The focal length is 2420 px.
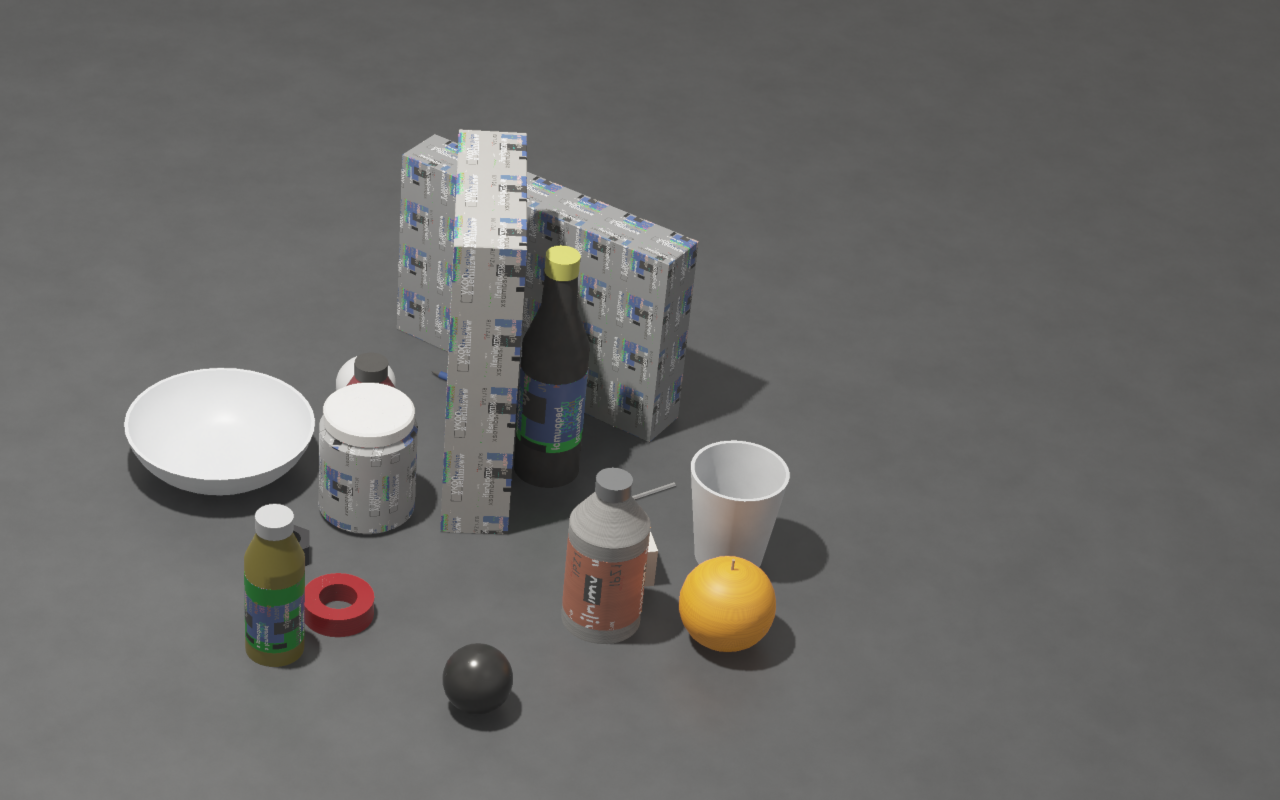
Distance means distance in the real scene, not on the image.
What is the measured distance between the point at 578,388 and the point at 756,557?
0.217 meters

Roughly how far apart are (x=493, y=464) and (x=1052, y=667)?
507 millimetres

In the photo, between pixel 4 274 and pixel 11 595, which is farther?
pixel 4 274

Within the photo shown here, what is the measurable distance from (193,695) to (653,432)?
21.01 inches

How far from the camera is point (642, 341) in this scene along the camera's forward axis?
7.238ft

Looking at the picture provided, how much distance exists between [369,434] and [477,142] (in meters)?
0.270

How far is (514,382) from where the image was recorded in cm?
203.6

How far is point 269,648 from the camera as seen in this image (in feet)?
6.422

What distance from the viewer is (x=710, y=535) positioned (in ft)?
6.839

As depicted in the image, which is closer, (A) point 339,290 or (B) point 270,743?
(B) point 270,743

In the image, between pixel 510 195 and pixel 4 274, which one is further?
pixel 4 274

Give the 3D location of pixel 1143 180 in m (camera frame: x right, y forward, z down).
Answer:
(0.572, 2.746, -0.249)

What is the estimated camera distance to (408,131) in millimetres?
2694

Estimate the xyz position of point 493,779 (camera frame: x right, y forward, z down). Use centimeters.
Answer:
(-11.4, 188.7, 29.6)

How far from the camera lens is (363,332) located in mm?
2368

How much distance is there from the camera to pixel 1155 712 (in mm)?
2016

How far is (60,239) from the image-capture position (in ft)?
8.059
